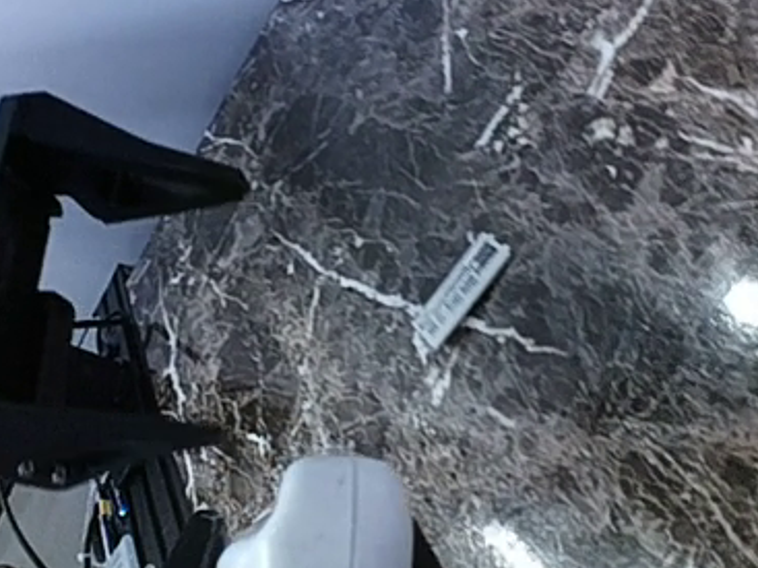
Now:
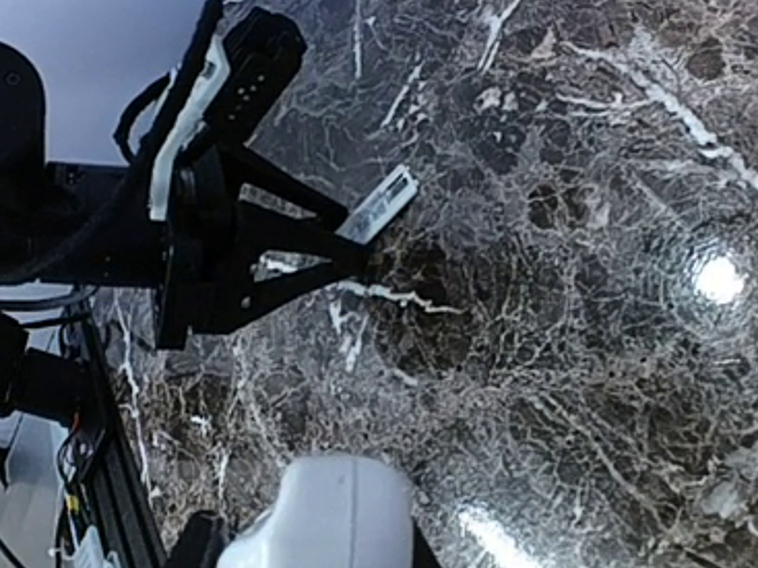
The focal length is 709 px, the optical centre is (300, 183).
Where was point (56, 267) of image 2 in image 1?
moved
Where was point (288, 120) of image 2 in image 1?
[365, 130]
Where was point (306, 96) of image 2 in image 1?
[386, 106]
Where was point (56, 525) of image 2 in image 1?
[86, 529]
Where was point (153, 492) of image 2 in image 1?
[200, 508]
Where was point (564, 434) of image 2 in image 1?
[680, 492]
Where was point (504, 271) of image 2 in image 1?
[618, 315]
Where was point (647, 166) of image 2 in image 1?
out of view
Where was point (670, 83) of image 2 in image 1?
out of view
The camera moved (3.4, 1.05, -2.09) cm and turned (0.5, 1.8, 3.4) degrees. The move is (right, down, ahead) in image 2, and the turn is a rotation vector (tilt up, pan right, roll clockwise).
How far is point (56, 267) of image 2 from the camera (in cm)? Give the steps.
Match in image 1: it moved, so can't triangulate
Estimated depth ≈ 29.4 cm
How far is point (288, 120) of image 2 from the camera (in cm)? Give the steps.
Match in image 1: (365, 130)
Lens distortion: small
Corrected for the turn = (365, 130) rotated by (-0.5, -1.8, -3.4) degrees = (340, 133)
Disparity in x = 340 - 288 = 52 px
Pixels from centre = 340 - 300 = 40 px
Depth = (focal length × move right - pixels from centre × move ahead) / disparity = (709 × 3.4 - 40 × (-2.09)) / 52 = (2410.6 - (-83.6)) / 52 = 2494.2 / 52 = 48.0 cm
